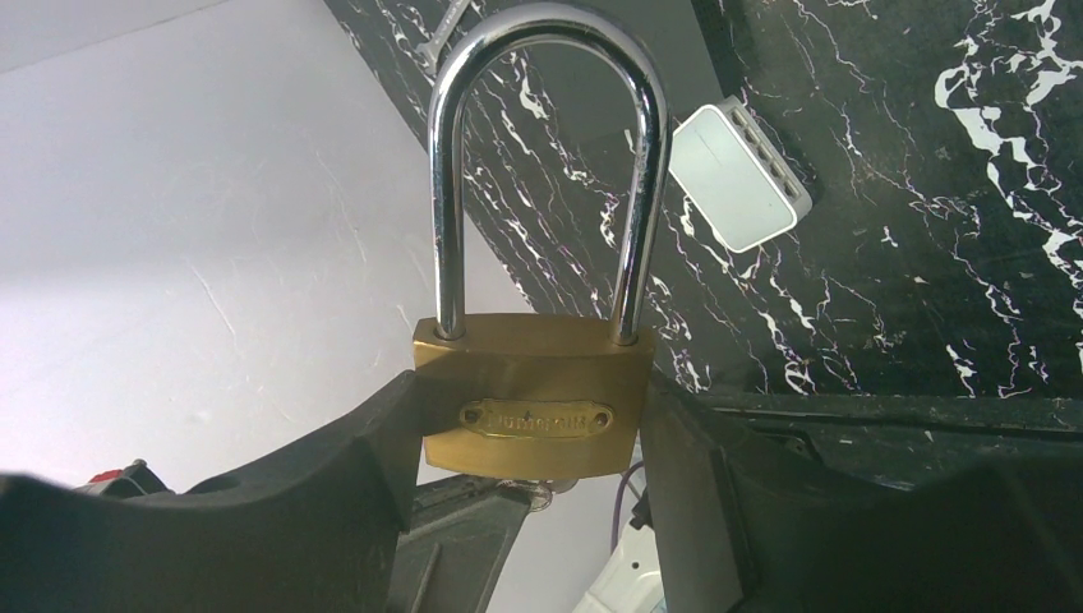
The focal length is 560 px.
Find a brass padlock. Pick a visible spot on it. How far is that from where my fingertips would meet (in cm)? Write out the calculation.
Where the fingertips would meet: at (513, 377), depth ≈ 14.9 cm
Brass padlock: at (543, 376), depth ≈ 12.9 cm
Ahead = object depth - fingertip depth = 12.9 - 14.9 = -2.0 cm
Right of the fingertips ≈ 0.8 cm
Down from the fingertips ≈ -0.3 cm
Straight-line distance = √(ahead² + right² + down²) = √((-2.0)² + 0.8² + (-0.3)²) = 2.2 cm
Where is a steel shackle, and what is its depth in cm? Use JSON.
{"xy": [520, 26], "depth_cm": 9.8}
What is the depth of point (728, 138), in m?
0.373
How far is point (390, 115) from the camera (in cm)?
77.1
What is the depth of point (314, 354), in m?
0.721
